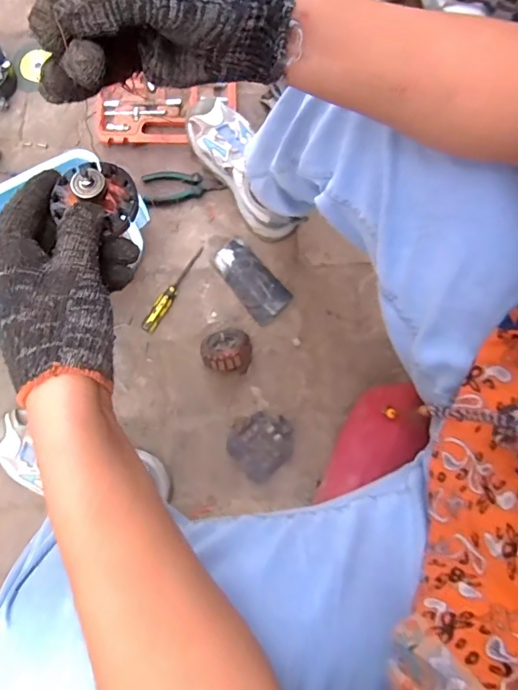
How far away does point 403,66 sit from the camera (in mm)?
278

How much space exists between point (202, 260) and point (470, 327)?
47.2cm

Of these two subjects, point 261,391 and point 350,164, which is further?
point 261,391

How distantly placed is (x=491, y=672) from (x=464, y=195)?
28.5cm

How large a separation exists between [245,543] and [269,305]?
48.1 centimetres

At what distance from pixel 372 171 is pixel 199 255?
1.530 ft

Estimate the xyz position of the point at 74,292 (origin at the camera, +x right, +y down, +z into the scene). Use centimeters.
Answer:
(-9.7, -2.8, 24.6)

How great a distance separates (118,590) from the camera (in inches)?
9.85

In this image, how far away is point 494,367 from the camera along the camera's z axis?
1.423 feet

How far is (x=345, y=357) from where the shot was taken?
0.846 metres

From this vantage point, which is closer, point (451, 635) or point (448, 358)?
point (451, 635)

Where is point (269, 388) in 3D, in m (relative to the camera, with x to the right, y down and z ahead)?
(0.011, 0.059, 0.825)

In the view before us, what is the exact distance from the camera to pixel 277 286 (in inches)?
32.92

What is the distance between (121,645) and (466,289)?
35.2cm

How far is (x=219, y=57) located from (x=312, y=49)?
57 millimetres

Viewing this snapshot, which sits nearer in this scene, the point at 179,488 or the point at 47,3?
the point at 47,3

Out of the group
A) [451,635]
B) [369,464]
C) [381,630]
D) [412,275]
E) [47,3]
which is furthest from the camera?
[369,464]

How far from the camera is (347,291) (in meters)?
0.855

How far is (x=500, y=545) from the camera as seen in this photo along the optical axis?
14.12 inches

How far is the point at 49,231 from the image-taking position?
0.293 m

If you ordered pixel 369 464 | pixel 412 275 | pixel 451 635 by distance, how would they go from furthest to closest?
pixel 369 464 → pixel 412 275 → pixel 451 635

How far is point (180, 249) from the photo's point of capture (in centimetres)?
81.5

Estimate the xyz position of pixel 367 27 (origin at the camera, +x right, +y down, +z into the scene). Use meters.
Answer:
(0.062, -0.180, 0.259)
